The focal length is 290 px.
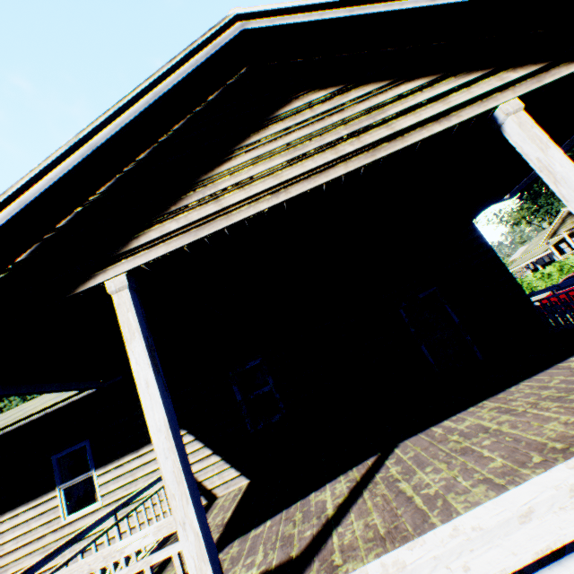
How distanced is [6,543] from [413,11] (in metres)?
13.1

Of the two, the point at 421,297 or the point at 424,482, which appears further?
the point at 421,297

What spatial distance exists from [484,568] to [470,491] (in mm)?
938

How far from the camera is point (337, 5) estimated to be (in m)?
3.33

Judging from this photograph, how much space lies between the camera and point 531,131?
3.31m

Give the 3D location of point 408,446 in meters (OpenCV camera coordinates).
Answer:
(1.96, 2.56, 4.62)

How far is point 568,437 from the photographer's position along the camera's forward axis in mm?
2977

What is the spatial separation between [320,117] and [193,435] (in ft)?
24.8

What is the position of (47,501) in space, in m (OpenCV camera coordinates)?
(-6.01, 5.38, 7.18)

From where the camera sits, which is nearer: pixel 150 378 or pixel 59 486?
pixel 150 378

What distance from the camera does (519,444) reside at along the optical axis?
128 inches

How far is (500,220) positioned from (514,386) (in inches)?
3244

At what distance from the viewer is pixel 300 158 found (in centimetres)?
345

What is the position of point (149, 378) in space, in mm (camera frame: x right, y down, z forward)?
(-1379, 912, 2875)

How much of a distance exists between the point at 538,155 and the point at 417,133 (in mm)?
1358

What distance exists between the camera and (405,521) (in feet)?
9.45

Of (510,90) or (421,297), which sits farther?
(421,297)

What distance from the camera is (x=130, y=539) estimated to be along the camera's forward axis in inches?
99.9

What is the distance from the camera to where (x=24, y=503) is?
721 centimetres

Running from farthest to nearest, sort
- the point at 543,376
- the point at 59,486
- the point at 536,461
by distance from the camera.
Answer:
the point at 59,486 > the point at 543,376 > the point at 536,461

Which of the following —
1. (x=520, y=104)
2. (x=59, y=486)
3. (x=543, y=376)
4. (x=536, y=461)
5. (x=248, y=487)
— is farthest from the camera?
(x=59, y=486)

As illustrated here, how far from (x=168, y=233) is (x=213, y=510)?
6008mm

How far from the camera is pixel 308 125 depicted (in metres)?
3.58
